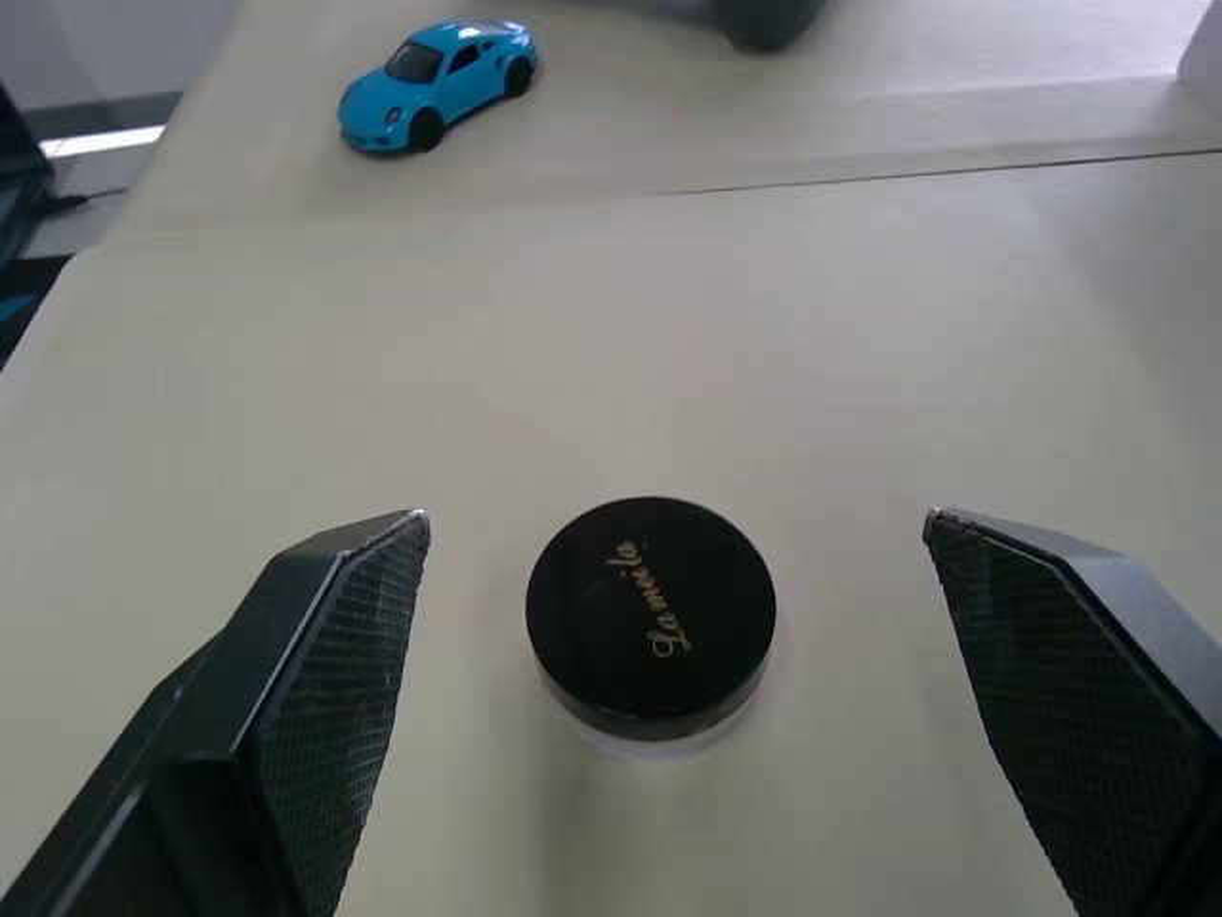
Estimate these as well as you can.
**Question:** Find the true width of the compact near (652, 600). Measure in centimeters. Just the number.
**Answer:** 4.9

